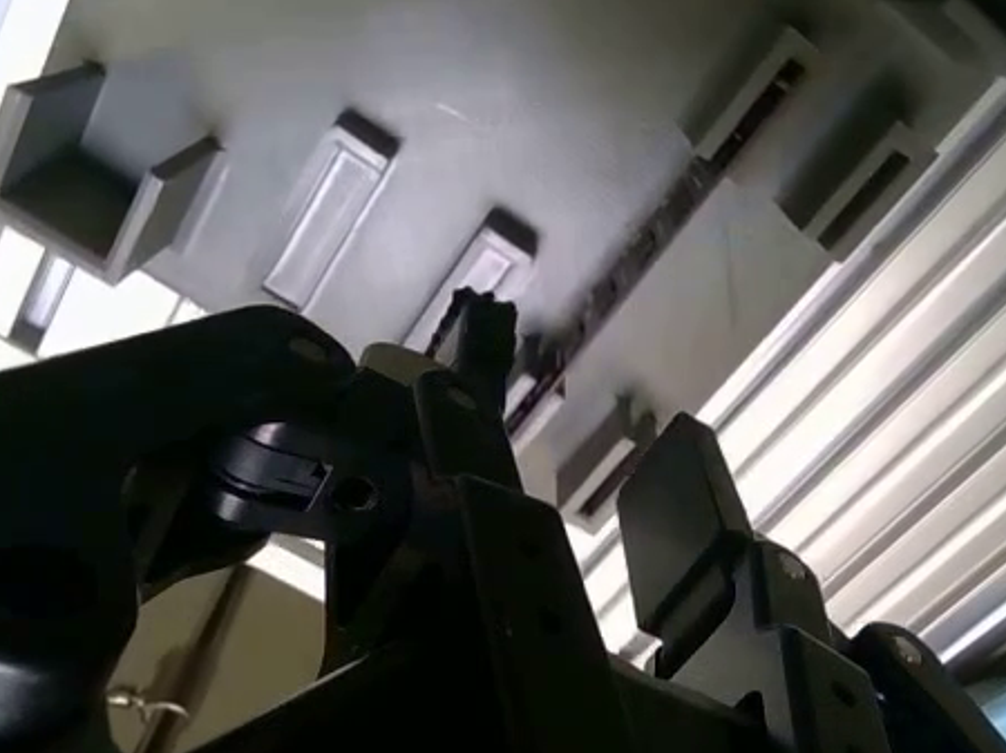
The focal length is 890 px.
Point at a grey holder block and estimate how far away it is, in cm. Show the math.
Position in the image: (108, 222)
Edge pixels: (0, 112), (186, 227)
Size in pixels = √((186 - 0)² + (227 - 112)²) = 219 px
Real size ≈ 5.3 cm
Distance from the camera = focal length · real size / size in pixels = 890 · 5.3 / 219 = 21.5 cm
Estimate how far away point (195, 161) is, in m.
0.228
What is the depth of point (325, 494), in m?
0.100
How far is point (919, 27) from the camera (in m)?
0.223
